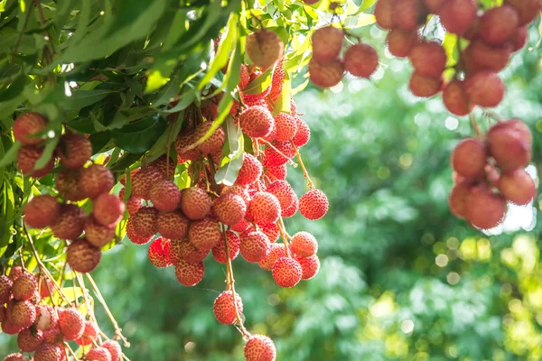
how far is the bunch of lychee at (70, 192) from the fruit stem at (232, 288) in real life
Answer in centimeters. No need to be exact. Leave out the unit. 25
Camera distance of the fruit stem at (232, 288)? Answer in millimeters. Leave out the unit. 1093
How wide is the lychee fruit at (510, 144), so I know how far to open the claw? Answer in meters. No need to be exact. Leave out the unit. 0.03
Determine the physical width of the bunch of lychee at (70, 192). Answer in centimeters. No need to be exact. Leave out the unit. 8
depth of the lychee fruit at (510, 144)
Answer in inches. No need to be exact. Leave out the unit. 31
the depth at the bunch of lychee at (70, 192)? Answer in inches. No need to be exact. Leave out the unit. 36
